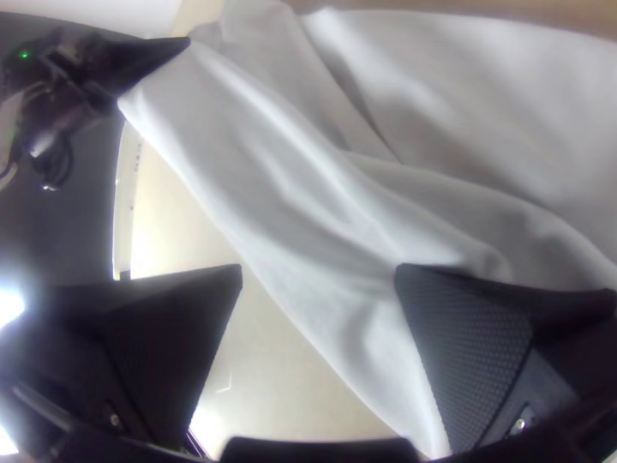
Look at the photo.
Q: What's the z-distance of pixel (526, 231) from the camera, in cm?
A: Somewhere near 7.9 centimeters.
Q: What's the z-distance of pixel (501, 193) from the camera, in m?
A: It's roughly 0.089 meters from the lens.
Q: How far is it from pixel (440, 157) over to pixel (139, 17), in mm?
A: About 1394 millimeters apart.
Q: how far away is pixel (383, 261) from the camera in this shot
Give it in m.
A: 0.120 meters from the camera.
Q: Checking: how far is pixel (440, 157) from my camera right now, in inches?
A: Depth: 4.3 inches.
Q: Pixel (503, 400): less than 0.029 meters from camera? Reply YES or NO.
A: NO
